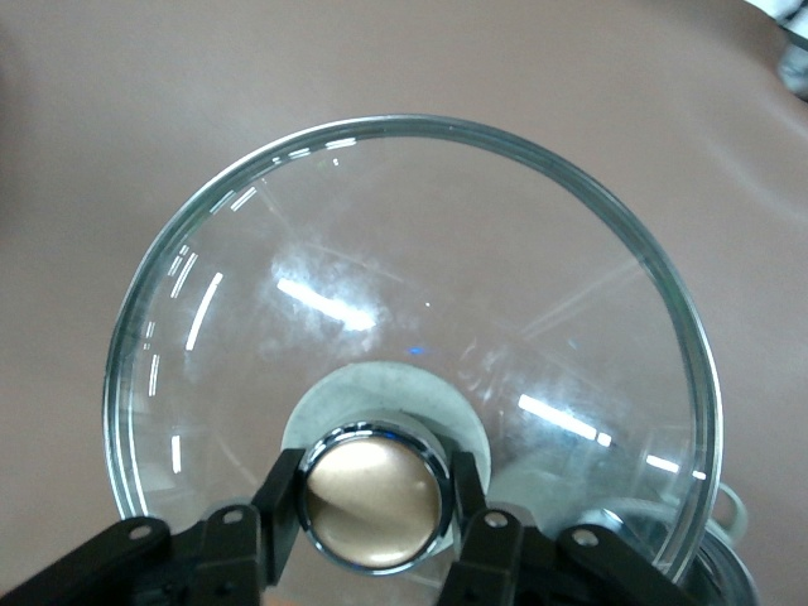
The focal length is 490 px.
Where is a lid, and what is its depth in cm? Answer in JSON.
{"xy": [362, 328], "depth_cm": 21.7}
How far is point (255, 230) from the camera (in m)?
0.213
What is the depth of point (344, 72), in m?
0.492
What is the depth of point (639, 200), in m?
0.494
